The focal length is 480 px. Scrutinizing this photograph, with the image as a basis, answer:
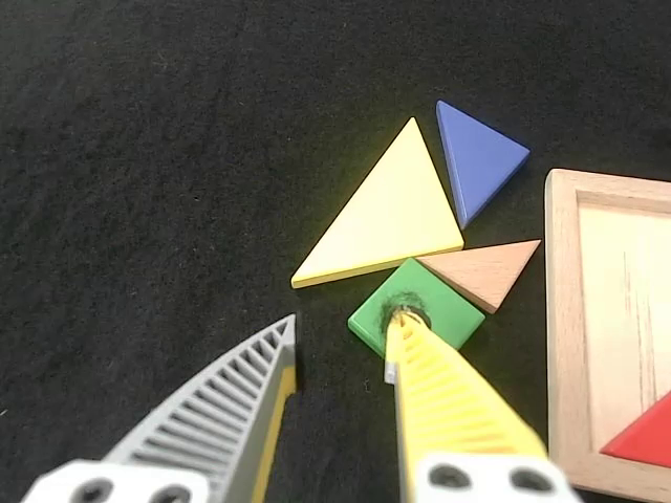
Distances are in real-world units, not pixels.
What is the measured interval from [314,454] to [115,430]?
0.069 m

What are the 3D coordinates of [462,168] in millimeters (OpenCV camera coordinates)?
(58, -32, 199)

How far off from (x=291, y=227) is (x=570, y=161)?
0.404 ft

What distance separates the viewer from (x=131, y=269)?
0.193 m

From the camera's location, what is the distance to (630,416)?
157 mm

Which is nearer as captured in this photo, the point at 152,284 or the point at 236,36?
the point at 152,284

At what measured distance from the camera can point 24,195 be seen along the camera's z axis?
21.3cm

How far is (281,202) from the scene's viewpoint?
0.667ft

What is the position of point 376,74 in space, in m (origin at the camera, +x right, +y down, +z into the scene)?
(0.026, -0.084, 0.236)

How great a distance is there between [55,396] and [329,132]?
154 mm

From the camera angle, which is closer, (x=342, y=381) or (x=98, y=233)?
(x=342, y=381)

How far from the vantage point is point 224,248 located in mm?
194

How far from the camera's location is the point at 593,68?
0.229m

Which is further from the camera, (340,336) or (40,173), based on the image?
(40,173)

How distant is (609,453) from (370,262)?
9.7 cm

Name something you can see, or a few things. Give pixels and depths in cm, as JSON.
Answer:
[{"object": "yellow triangle", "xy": [388, 215], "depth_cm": 18.9}, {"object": "green square", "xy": [451, 304], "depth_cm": 16.9}]

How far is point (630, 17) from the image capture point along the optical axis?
0.798 ft

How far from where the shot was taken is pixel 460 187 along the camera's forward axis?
19.5 cm
